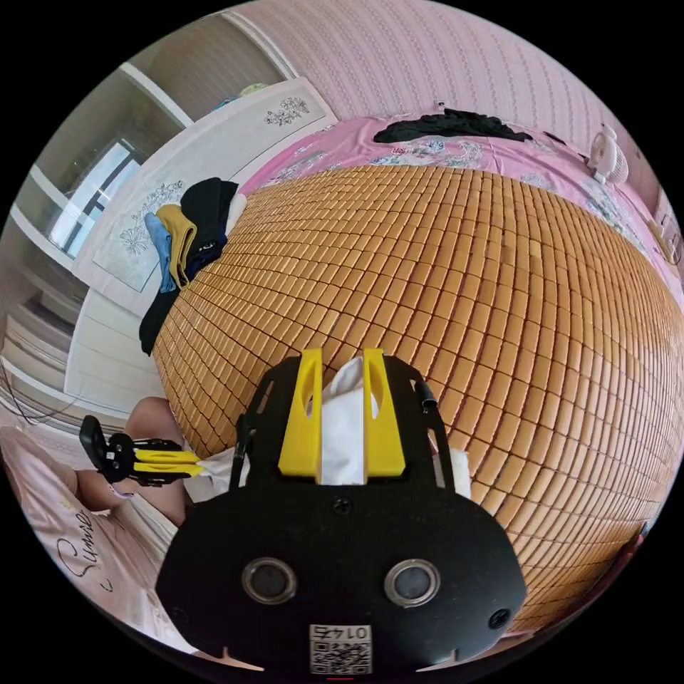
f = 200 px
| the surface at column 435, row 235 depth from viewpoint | 27.9 centimeters |
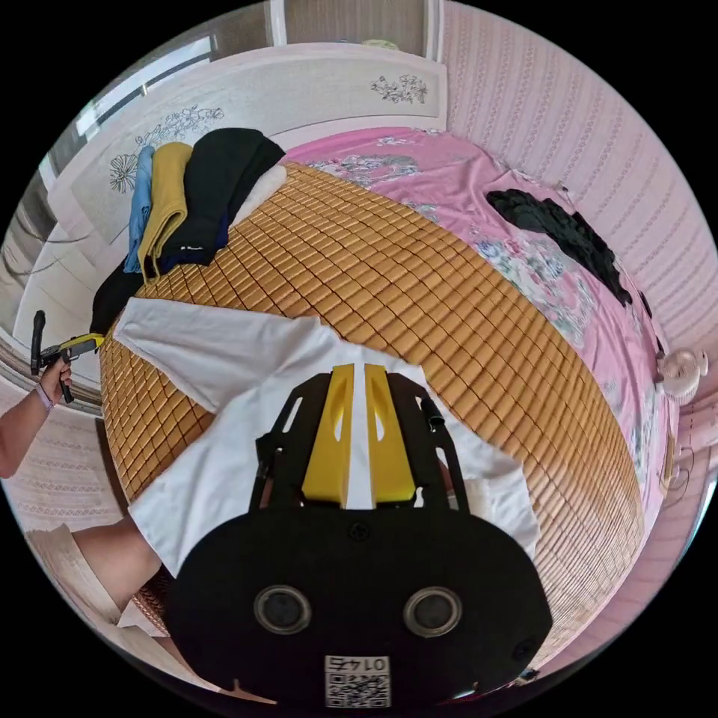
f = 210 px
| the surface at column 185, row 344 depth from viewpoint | 29.8 centimeters |
